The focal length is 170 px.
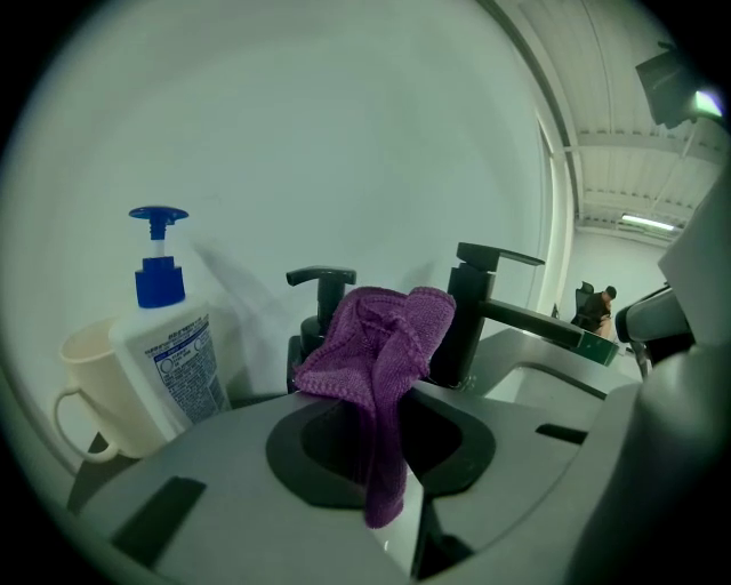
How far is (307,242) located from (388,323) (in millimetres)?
105

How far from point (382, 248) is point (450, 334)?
126 millimetres

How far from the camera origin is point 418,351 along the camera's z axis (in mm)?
82

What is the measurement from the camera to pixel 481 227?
0.272m

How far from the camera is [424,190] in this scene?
19.2 cm

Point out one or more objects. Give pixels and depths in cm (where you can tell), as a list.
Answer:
- cream mug [103,384]
- black pump-top soap dispenser [320,277]
- crumpled purple knit cloth [383,342]: 9.3 cm
- blue pump [160,283]
- black faucet [481,307]: 16.5 cm

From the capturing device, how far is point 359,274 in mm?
178

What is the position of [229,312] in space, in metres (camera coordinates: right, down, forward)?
(-0.121, 0.017, 0.125)

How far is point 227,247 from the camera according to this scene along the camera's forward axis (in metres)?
0.114

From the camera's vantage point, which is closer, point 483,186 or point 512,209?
point 483,186

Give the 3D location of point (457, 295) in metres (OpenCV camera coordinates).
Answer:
(0.098, 0.003, 0.180)

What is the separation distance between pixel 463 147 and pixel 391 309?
0.303 metres

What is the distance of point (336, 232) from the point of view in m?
0.156

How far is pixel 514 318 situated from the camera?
14.1 cm

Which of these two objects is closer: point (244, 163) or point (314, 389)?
point (314, 389)

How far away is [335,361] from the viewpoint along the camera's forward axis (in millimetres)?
91

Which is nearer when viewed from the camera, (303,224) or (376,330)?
(376,330)

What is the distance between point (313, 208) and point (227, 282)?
9.7cm
